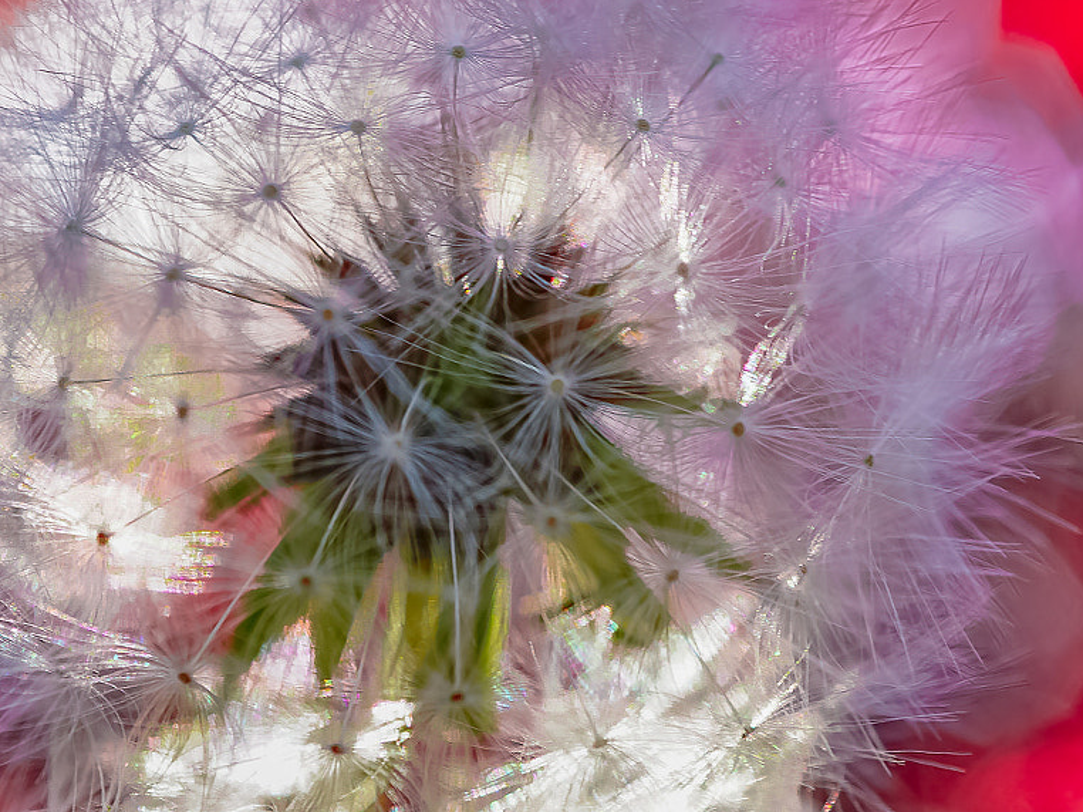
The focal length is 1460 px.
### Compute the depth of the green center of dandelion in camera coordinates. Give it in cm. Just the number.
5.2

### Can you tell whether the green center of dandelion is broader than 4 cm? Reply YES or NO.
NO

